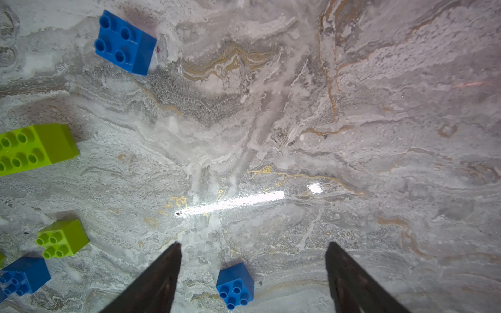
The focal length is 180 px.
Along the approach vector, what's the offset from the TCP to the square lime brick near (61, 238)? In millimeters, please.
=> Around 67 mm
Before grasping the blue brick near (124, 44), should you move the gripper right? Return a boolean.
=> False
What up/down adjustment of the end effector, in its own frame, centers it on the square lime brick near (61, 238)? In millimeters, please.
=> 75 mm down
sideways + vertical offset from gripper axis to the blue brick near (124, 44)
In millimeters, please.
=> 100 mm left, then 97 mm up
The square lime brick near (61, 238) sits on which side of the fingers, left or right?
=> Left
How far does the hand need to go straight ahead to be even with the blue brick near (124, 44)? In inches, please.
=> Around 3.7 in
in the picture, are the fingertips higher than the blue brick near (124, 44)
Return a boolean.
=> False
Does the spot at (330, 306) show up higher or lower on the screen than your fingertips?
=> Lower
